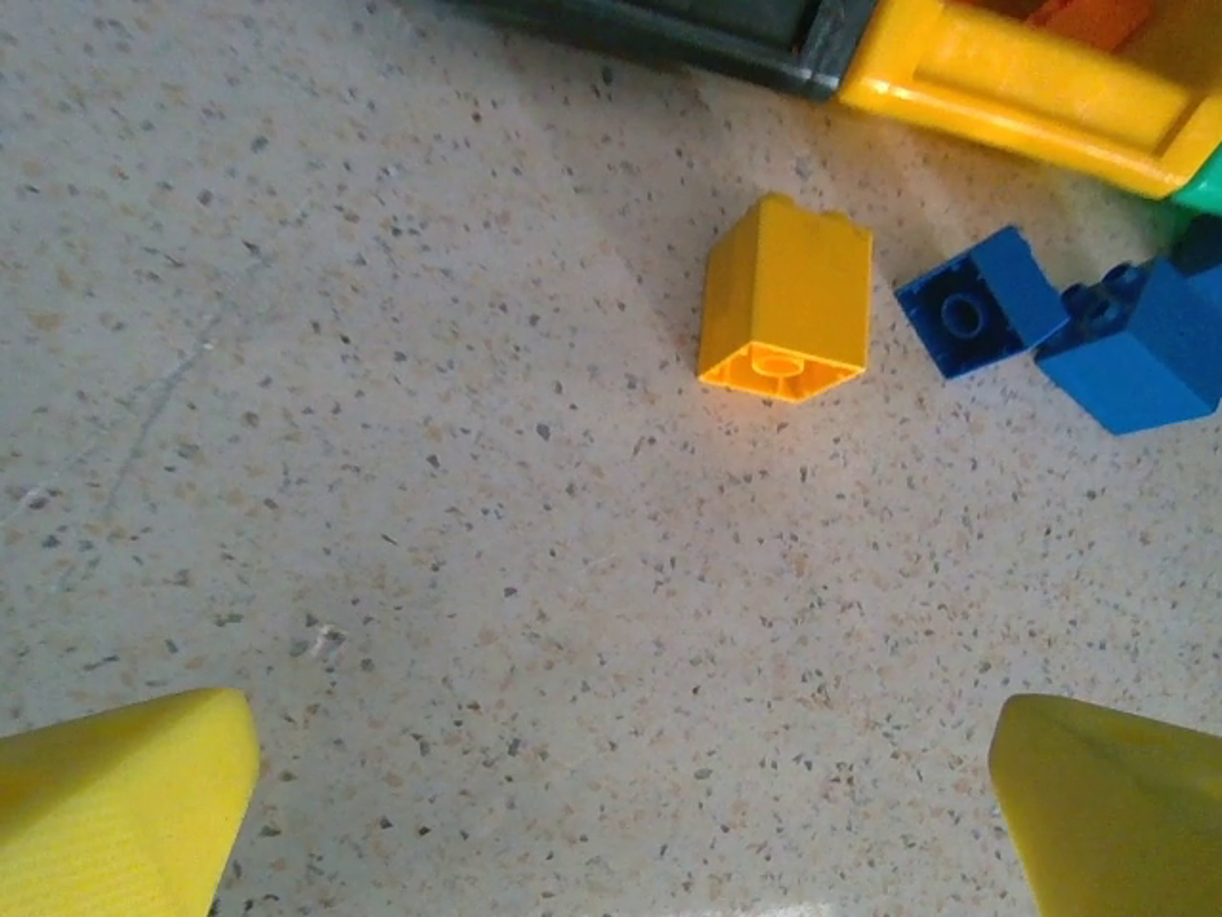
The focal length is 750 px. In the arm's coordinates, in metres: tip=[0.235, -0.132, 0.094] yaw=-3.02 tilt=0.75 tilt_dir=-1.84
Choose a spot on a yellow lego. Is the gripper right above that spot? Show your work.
Yellow lego: pixel (787, 281)
Where the gripper would land: (502, 678)
Error right in the image ~ 0.059 m
Error up in the image ~ 0.092 m
Image right, in the arm's axes = (cos(yaw), sin(yaw)) = (cos(-3.02), sin(-3.02)) = (-0.993, -0.121)
Image up, in the arm's axes = (-sin(yaw), cos(yaw)) = (0.121, -0.993)
Move = error right * image right + error up * image up = 0.059 * (-0.993, -0.121) + 0.092 * (0.121, -0.993) = (-0.047, -0.098) m
Target = tip + move = (0.235, -0.132) + (-0.047, -0.098) = (0.188, -0.230) m
Distance to move = sqrt((-0.047)**2 + (-0.098)**2) = 0.109 m
Lined up (within 0.02 m)? 0.109 >= 0.02, so no
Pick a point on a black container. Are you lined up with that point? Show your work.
Black container: pixel (791, 46)
Where the gripper would land: (502, 678)
Error right in the image ~ 0.061 m
Error up in the image ~ 0.155 m
Image right, in the arm's axes = (cos(yaw), sin(yaw)) = (cos(-3.02), sin(-3.02)) = (-0.993, -0.121)
Image up, in the arm's axes = (-sin(yaw), cos(yaw)) = (0.121, -0.993)
Move = error right * image right + error up * image up = 0.061 * (-0.993, -0.121) + 0.155 * (0.121, -0.993) = (-0.042, -0.161) m
Target = tip + move = (0.235, -0.132) + (-0.042, -0.161) = (0.193, -0.293) m
Distance to move = sqrt((-0.042)**2 + (-0.161)**2) = 0.166 m
Lined up (within 0.02 m)? 0.166 >= 0.02, so no
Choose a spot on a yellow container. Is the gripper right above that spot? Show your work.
Yellow container: pixel (1131, 115)
Where the gripper would land: (502, 678)
Error right in the image ~ 0.167 m
Error up in the image ~ 0.154 m
Image right, in the arm's axes = (cos(yaw), sin(yaw)) = (cos(-3.02), sin(-3.02)) = (-0.993, -0.121)
Image up, in the arm's axes = (-sin(yaw), cos(yaw)) = (0.121, -0.993)
Move = error right * image right + error up * image up = 0.167 * (-0.993, -0.121) + 0.154 * (0.121, -0.993) = (-0.147, -0.173) m
Target = tip + move = (0.235, -0.132) + (-0.147, -0.173) = (0.088, -0.305) m
Distance to move = sqrt((-0.147)**2 + (-0.173)**2) = 0.227 m
Lined up (within 0.02 m)? 0.227 >= 0.02, so no
